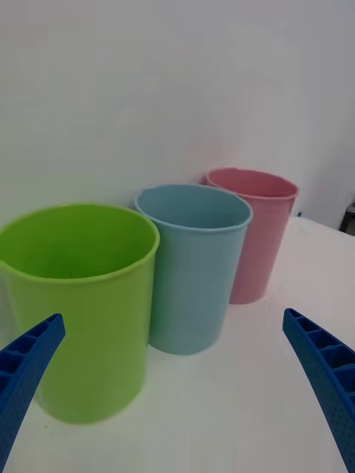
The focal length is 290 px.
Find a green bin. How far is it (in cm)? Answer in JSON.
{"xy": [105, 329], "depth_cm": 28.0}
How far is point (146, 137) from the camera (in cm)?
42.5
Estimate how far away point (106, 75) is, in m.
0.347
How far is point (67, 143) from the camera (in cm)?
34.8
